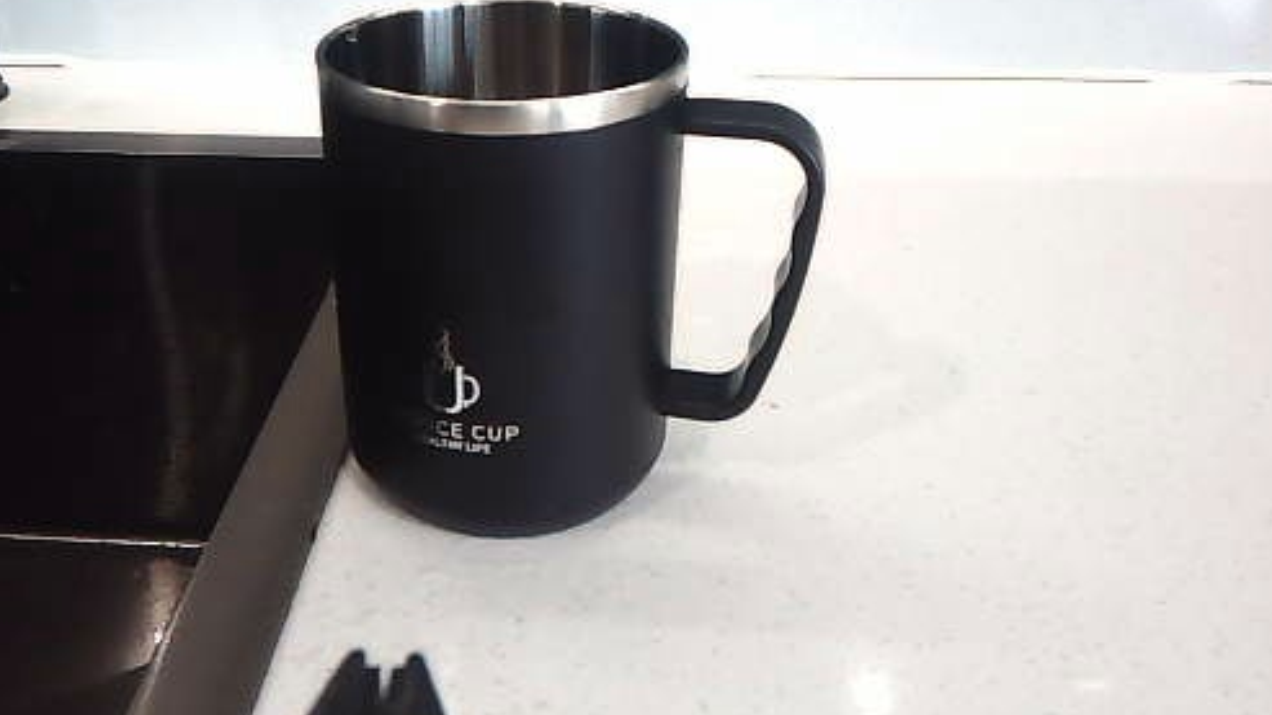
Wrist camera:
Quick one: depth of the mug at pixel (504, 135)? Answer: 22.7 centimetres
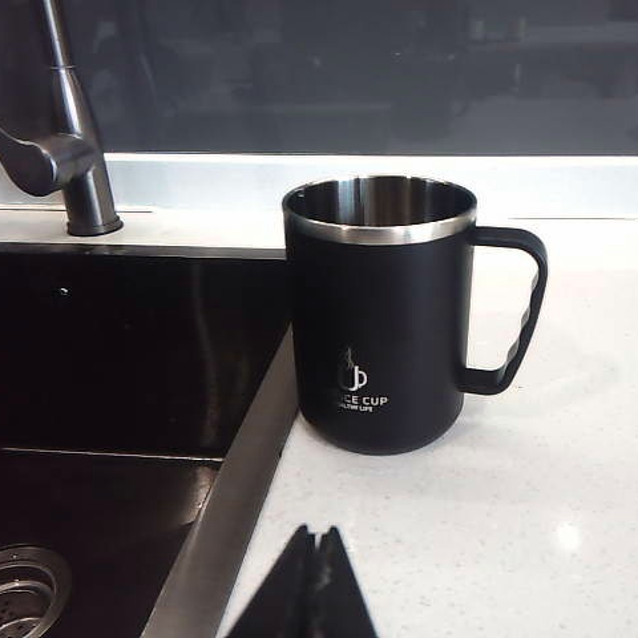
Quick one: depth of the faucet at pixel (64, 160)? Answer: 50.3 centimetres
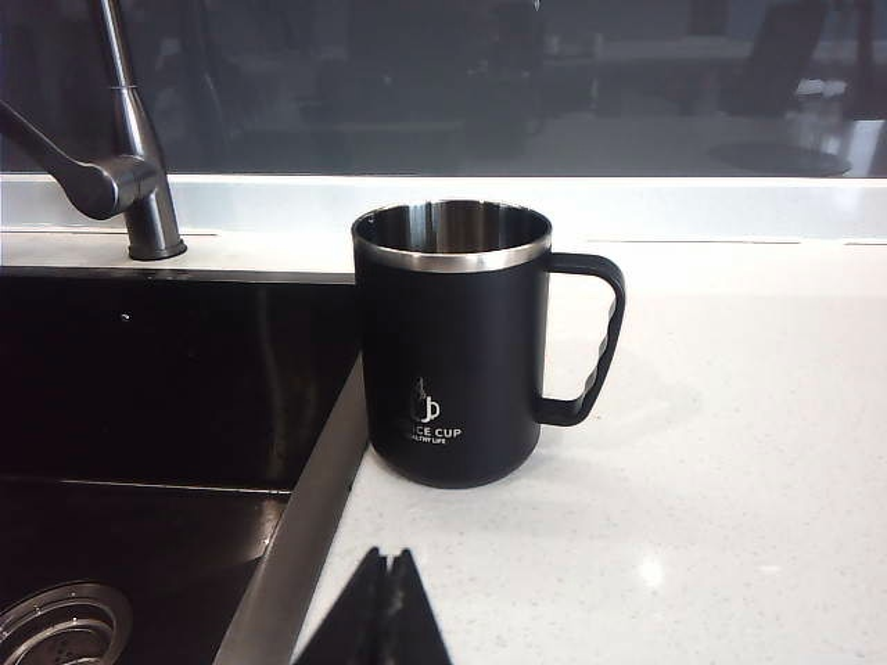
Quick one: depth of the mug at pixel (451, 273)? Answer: 22.6 centimetres
